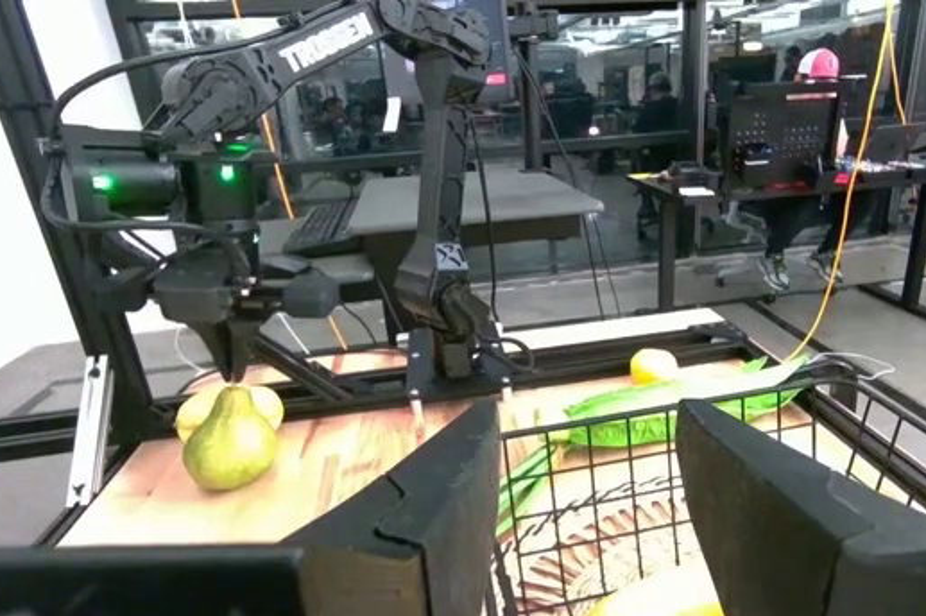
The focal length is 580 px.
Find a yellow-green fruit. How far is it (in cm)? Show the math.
Pixel: (231, 446)
Opposite edges: (202, 423), (267, 466)
Span in pixels = sqrt((267 - 202)**2 + (466 - 423)**2) = 78 px
True span ~ 7.0 cm
Depth = focal length * true span / span in pixels = 580 * 7.0 / 78 = 52.1 cm
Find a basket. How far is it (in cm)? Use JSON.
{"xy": [600, 530], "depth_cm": 46.1}
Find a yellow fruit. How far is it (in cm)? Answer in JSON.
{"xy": [665, 606], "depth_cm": 35.4}
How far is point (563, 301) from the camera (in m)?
3.27
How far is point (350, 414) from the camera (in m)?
0.66
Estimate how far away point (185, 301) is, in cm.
45.7
